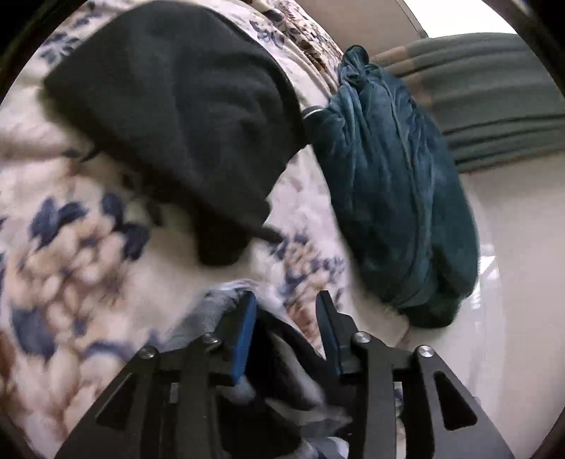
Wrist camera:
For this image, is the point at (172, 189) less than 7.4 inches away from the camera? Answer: yes
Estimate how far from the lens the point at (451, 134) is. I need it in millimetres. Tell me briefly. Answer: The point at (451, 134) appears at a camera distance of 808 millimetres.
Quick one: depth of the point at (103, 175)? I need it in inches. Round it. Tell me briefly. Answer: The point at (103, 175) sits 5 inches from the camera.
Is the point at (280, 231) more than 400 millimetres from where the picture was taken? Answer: no
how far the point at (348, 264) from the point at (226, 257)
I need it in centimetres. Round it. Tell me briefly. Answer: The estimated distance from the point at (226, 257) to the point at (348, 264) is 24 centimetres.
